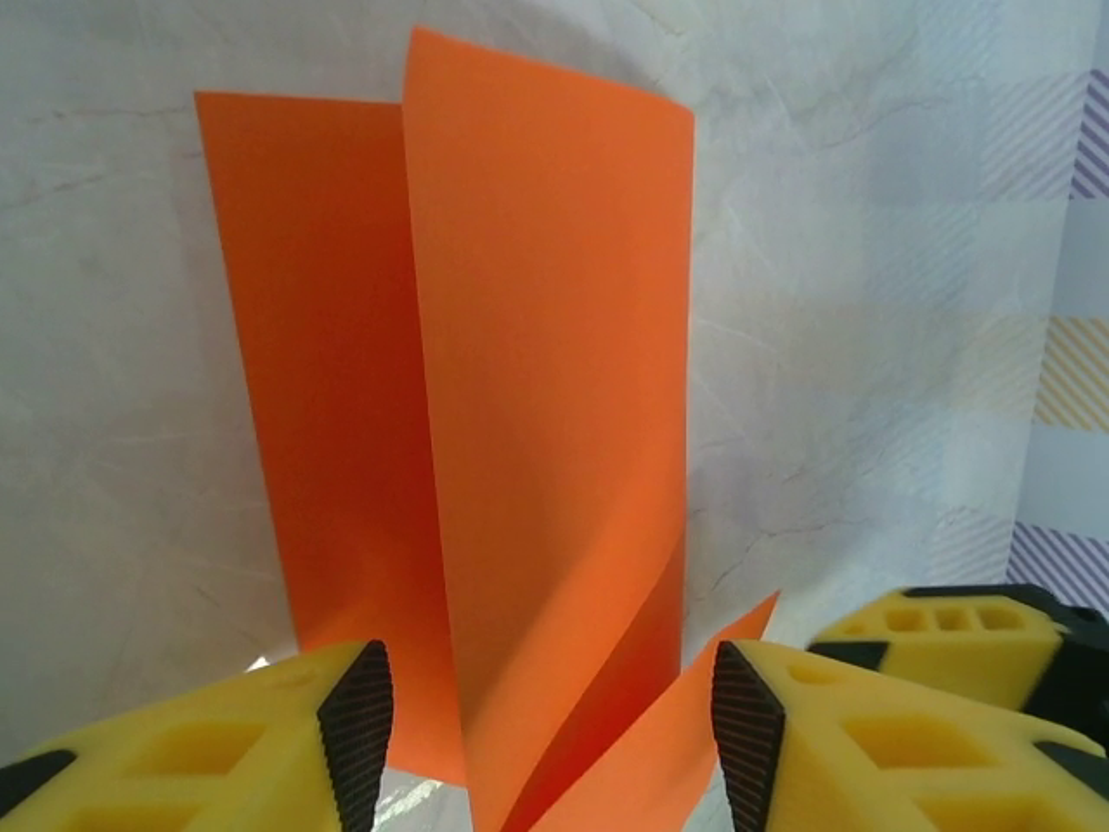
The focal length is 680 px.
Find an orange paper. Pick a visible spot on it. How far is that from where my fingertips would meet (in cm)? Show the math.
Where the fingertips would meet: pixel (550, 675), depth ≈ 9.3 cm
Orange paper: pixel (503, 593), depth ≈ 11.9 cm
Forward = object depth - fingertip depth = 11.9 - 9.3 = 2.6 cm
Right of the fingertips ≈ -0.8 cm
Down from the fingertips ≈ -0.5 cm
Distance = sqrt(forward^2 + right^2 + down^2) = sqrt(2.6^2 + (-0.8)^2 + (-0.5)^2) = 2.8 cm
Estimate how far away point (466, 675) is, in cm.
11.5
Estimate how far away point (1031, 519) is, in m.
0.571
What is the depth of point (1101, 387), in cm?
52.0
